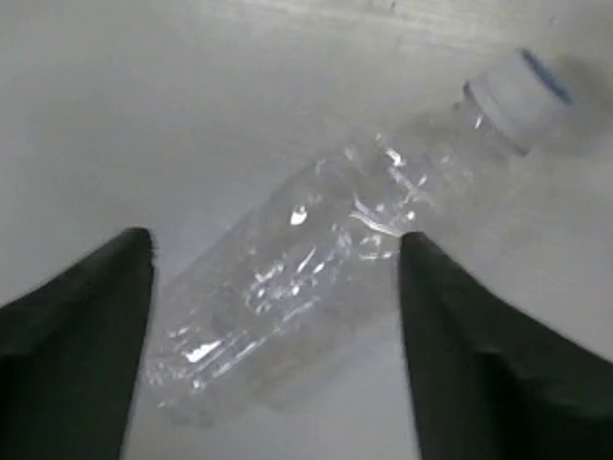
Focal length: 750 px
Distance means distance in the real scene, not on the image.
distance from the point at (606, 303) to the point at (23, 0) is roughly 32.7 cm
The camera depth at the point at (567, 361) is 8.5 cm.
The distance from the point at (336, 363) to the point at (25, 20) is 24.7 cm.
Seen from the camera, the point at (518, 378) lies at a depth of 7.9 cm.
